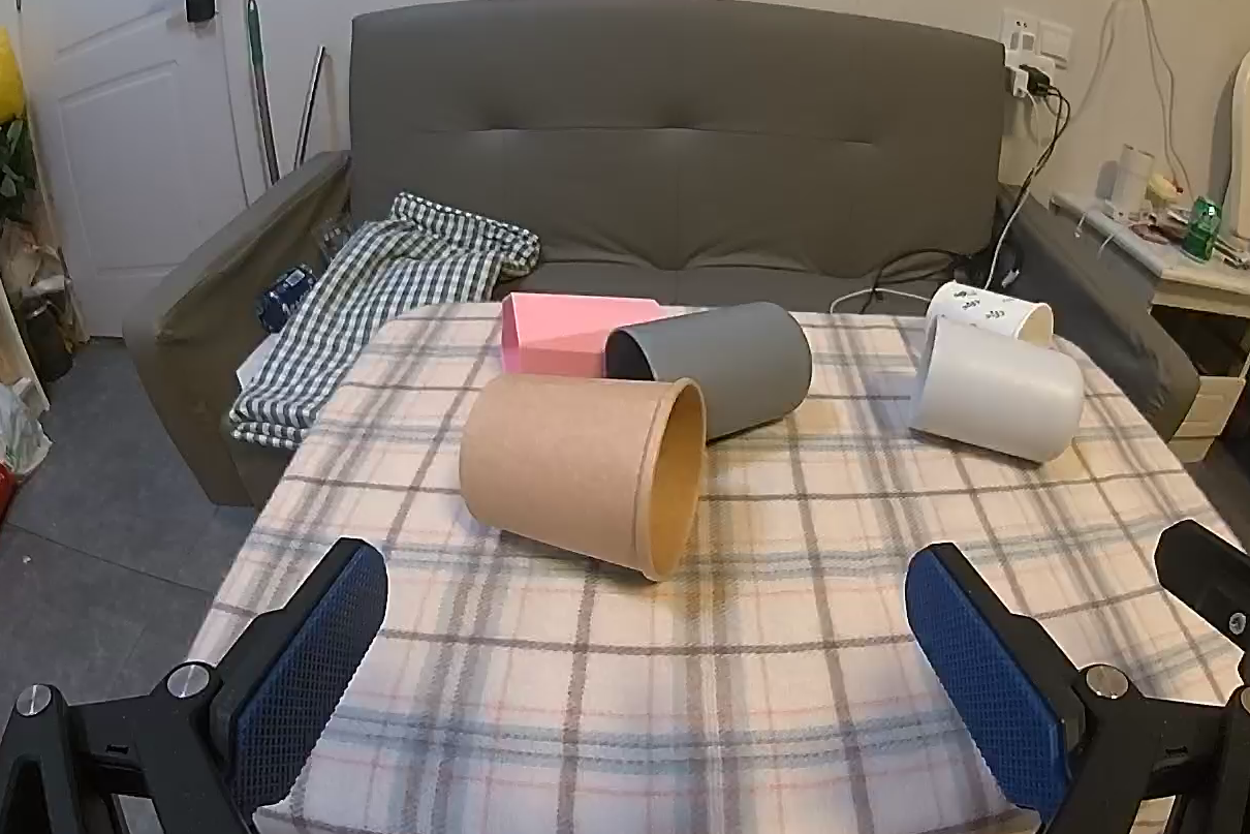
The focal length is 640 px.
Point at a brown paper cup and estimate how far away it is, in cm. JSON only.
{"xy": [581, 475], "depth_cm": 23.8}
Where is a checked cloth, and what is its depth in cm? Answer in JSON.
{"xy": [379, 300], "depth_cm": 81.6}
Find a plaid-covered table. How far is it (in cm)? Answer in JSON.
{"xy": [627, 692], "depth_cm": 22.6}
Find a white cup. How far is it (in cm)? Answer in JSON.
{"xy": [999, 403], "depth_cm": 32.5}
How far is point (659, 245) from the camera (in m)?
1.050
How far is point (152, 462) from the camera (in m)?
1.011
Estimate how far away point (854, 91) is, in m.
0.937
